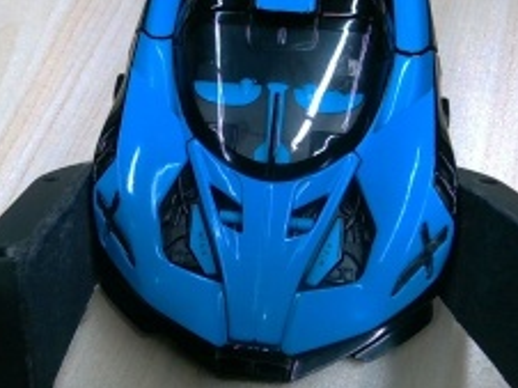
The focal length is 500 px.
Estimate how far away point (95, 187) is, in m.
0.087
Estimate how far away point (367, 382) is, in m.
0.096
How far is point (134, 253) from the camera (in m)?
0.082
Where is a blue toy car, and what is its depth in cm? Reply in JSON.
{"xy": [276, 180], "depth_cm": 8.2}
